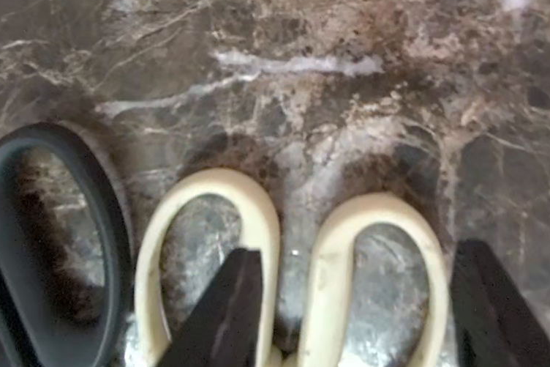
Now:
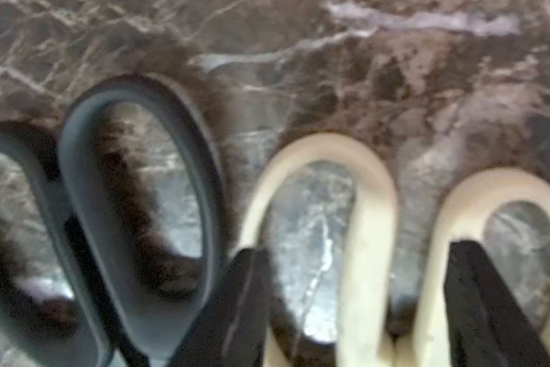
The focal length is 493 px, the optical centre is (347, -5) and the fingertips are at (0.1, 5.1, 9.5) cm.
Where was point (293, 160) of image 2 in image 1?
[188, 194]
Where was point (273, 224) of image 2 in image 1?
[175, 253]
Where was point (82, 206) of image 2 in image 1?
out of view
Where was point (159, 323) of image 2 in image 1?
[69, 349]
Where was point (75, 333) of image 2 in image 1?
out of view
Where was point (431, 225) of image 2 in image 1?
[312, 249]
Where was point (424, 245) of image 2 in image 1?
[307, 266]
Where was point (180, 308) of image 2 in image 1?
[87, 334]
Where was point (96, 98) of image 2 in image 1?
[10, 145]
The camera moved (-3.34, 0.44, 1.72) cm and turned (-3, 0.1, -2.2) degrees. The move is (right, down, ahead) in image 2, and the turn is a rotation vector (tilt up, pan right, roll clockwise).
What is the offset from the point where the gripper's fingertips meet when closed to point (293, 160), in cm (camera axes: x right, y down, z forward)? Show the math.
Same point in image 1: (188, 194)
Lens distortion: small
With the camera's turn undone = (188, 194) rotated by (3, -0.1, 2.2) degrees = (183, 159)
Disparity in x = 183 - 293 = -110 px
Pixels from centre = 183 - 347 = -164 px
Depth = (focal length * move right - pixels from centre * move ahead) / disparity = (493 * (-3.34) - (-164) * 1.72) / (-110) = (-1646.62 - (-282.08)) / (-110) = -1364.54 / (-110) = 12.4 cm
Right of the camera: about -1.4 cm
Down from the camera: about 3.9 cm
Offset = (right, down, depth) - fingertips = (-1.4, 3.9, 12.4) - (0.1, 5.1, 9.5) = (-1.5, -1.2, 2.9) cm
If I closed now, would that point be between the fingertips? no
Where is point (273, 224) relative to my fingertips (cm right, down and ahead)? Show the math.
Same point in image 1: (175, 253)
Lens distortion: small
With the camera's turn undone = (175, 253) rotated by (3, -0.1, 2.2) degrees = (169, 215)
Disparity in x = 169 - 273 = -104 px
Pixels from centre = 169 - 347 = -178 px
Depth = (focal length * move right - pixels from centre * move ahead) / disparity = (493 * (-3.34) - (-178) * 1.72) / (-104) = (-1646.62 - (-306.16)) / (-104) = -1340.46 / (-104) = 12.9 cm
Right of the camera: about -1.9 cm
Down from the camera: about 5.6 cm
Offset = (right, down, depth) - fingertips = (-1.9, 5.6, 12.9) - (0.1, 5.1, 9.5) = (-2.0, 0.5, 3.4) cm
If I closed now, would that point be between the fingertips? no
